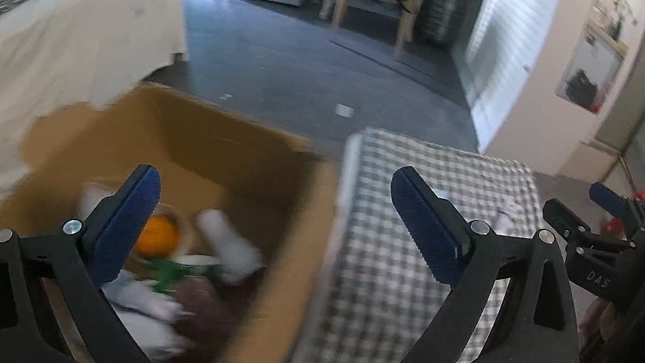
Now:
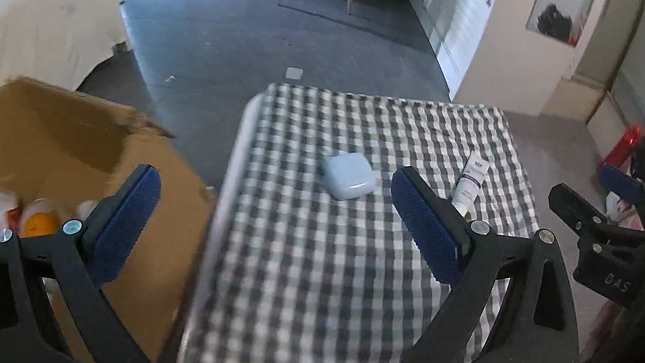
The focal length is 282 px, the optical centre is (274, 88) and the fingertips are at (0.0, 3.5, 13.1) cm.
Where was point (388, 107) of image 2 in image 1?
[454, 156]
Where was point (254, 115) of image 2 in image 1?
[358, 151]
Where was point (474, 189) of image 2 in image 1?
[507, 223]
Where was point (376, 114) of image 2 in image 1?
[445, 161]
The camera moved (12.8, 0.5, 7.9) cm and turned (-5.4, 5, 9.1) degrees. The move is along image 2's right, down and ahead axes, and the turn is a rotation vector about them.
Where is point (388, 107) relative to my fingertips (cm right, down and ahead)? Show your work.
Match in image 1: (454, 156)
Lens distortion: too large to triangulate
Estimated depth ≈ 34.4 cm
Right of the camera ≈ 14.7 cm
Down from the camera ≈ 2.5 cm
From the fingertips = (right, down, depth) - fingertips = (14.7, 2.5, 34.4) - (0.0, 3.5, 13.1) = (14.7, -1.0, 21.3) cm
Between the fingers? no
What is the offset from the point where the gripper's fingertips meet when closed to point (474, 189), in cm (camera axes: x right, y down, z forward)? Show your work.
Match in image 1: (507, 223)
Lens distortion: too large to triangulate
Estimated depth ≈ 24.0 cm
Right of the camera ≈ 22.1 cm
Down from the camera ≈ 11.3 cm
From the fingertips = (right, down, depth) - fingertips = (22.1, 11.3, 24.0) - (0.0, 3.5, 13.1) = (22.1, 7.8, 10.9) cm
Between the fingers? no
